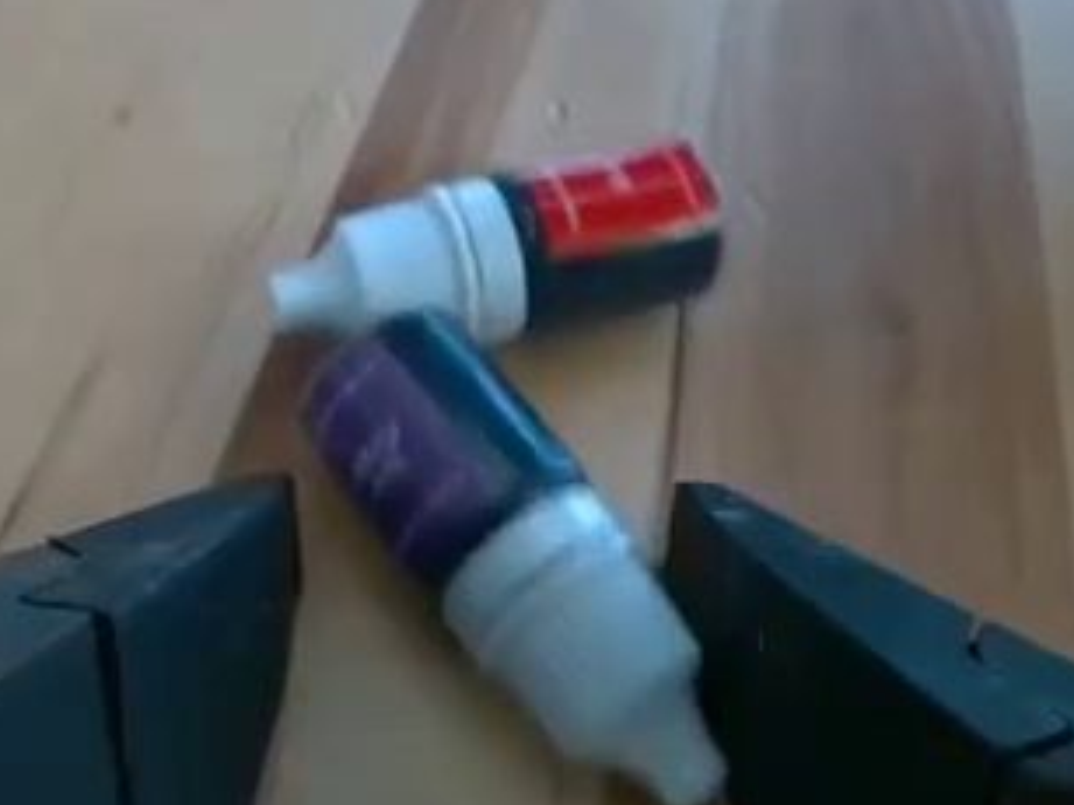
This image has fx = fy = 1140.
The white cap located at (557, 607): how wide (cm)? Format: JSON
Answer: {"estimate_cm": 1.4}
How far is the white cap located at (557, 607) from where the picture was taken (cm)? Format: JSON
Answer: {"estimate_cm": 9.4}
